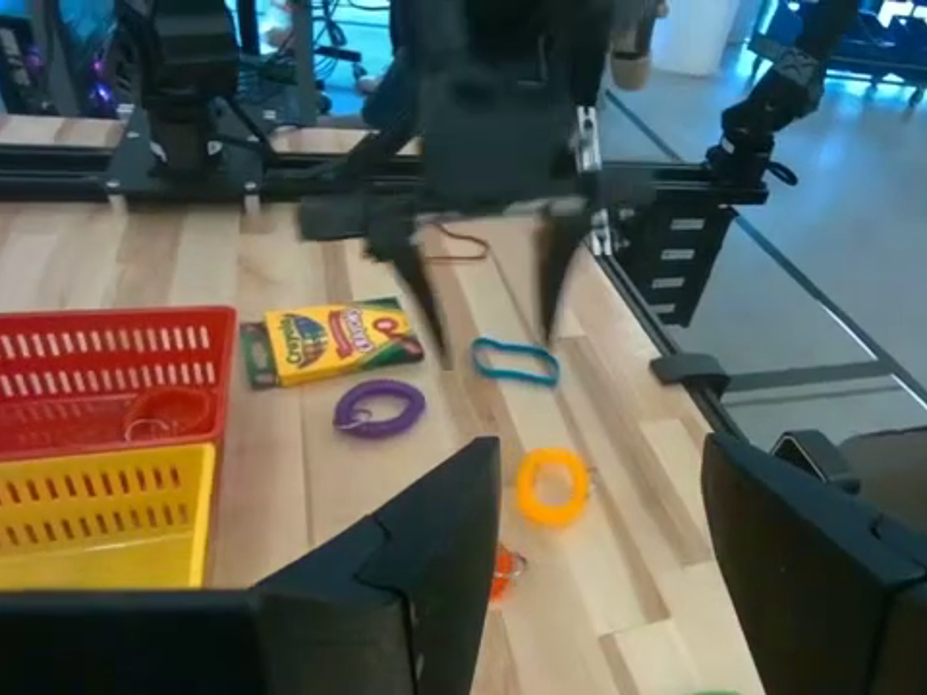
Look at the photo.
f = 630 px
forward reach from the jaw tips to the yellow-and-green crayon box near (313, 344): 0.312 m
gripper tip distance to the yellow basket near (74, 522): 0.309 m
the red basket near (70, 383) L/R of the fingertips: Left
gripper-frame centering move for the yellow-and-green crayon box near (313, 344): 0.177 m left and 0.086 m down
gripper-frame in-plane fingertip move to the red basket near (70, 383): 0.297 m left and 0.086 m down
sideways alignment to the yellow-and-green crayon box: 0.177 m left
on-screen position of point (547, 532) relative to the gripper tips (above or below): Below
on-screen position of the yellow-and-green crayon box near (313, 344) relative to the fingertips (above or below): Above
